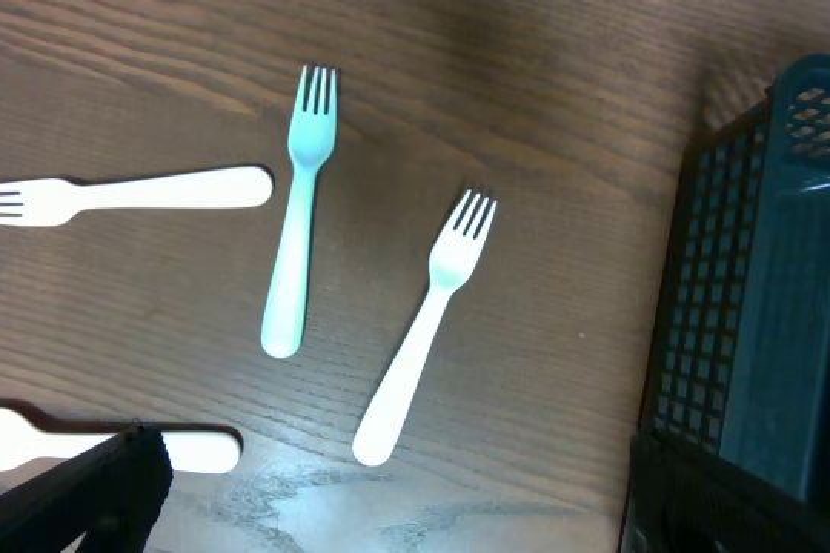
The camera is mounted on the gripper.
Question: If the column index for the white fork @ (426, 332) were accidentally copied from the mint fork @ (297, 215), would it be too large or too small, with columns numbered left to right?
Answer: too small

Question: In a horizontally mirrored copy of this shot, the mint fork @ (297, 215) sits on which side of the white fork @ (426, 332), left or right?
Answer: right

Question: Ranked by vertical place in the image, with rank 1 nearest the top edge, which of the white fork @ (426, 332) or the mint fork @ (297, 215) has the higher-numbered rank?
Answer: the white fork

